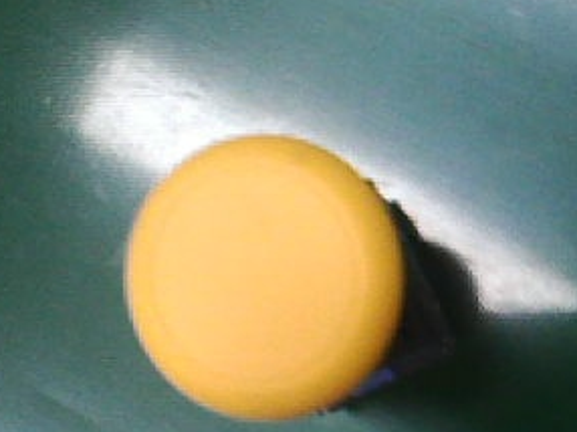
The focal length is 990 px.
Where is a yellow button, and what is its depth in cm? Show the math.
Position in the image: (263, 255)
Opposite edges: (265, 136), (265, 418)
Size in pixels = 418 - 136 = 282 px
Physical size ~ 3.3 cm
Depth = focal length * physical size / size in pixels = 990 * 3.3 / 282 = 11.6 cm
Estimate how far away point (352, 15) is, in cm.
20.5
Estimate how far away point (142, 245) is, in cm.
12.0
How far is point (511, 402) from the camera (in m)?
0.201
